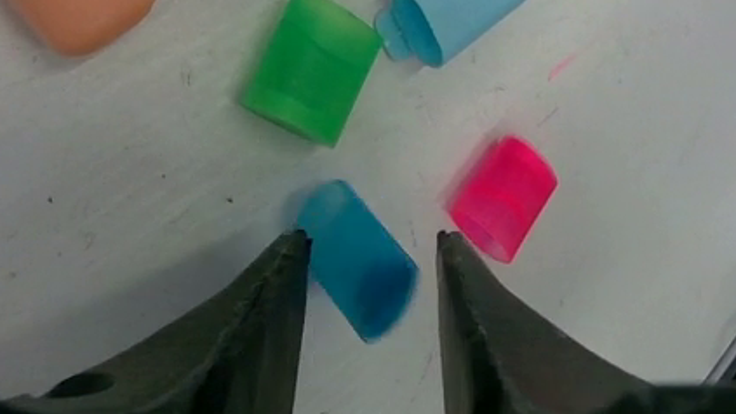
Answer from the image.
The blue cap lies roughly 0.8 cm from the fingertips.
